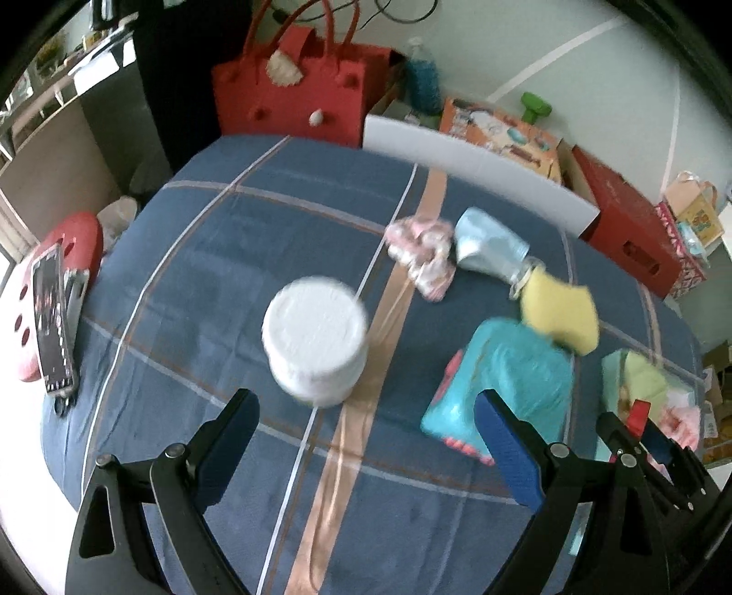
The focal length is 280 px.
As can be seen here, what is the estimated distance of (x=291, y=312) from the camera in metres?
0.13

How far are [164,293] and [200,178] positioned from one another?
7.19 inches

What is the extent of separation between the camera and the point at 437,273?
0.24 meters

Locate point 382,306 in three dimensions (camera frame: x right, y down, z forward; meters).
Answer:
(0.016, -0.008, 0.244)

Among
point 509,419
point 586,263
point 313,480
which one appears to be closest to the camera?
point 509,419

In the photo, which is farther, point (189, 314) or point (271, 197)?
point (271, 197)

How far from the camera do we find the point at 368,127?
35.7 cm

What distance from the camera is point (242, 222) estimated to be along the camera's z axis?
0.869 ft

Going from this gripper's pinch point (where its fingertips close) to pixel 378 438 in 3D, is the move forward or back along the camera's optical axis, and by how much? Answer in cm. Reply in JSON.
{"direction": "forward", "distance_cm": 6.8}

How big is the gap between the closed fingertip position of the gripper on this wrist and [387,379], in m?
0.09

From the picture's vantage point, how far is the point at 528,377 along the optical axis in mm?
139

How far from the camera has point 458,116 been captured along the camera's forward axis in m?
0.39

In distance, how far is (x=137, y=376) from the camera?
0.19m

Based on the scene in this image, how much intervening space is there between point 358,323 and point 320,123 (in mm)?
401

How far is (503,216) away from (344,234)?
212mm

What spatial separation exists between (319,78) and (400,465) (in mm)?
494

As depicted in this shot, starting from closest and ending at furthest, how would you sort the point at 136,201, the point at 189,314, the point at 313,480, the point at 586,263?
the point at 313,480, the point at 189,314, the point at 586,263, the point at 136,201

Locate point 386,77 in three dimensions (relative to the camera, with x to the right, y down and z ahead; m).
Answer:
(0.040, -0.419, 0.362)

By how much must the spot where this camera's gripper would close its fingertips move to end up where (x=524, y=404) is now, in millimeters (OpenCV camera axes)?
(89, 15, 2)

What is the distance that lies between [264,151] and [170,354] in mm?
297

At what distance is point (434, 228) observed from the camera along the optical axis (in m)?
0.24

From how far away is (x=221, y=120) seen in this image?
38.6 cm

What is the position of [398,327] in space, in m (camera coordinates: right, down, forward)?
(0.029, 0.010, 0.237)

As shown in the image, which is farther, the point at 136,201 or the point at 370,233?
the point at 136,201

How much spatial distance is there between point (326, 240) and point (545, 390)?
22.6 cm

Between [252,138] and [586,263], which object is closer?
[586,263]

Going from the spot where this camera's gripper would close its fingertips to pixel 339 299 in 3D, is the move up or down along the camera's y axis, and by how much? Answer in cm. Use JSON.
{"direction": "up", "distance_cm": 4.3}
